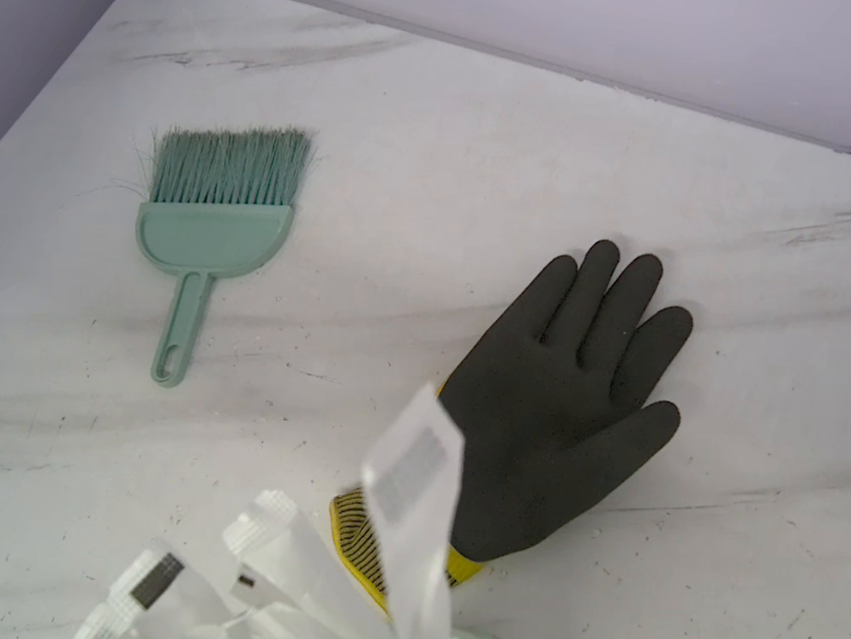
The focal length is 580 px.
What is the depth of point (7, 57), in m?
0.496
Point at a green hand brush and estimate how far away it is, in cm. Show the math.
Position in the image: (216, 219)
Edges: (173, 385), (236, 132)
Span in pixels = √((236 − 173)² + (385 − 132)²) = 261 px
Real span ≈ 18.9 cm
Distance from the camera = focal length × real span ÷ span in pixels = 580 × 18.9 ÷ 261 = 42.0 cm
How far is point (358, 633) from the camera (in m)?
0.131
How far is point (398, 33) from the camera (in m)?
0.461
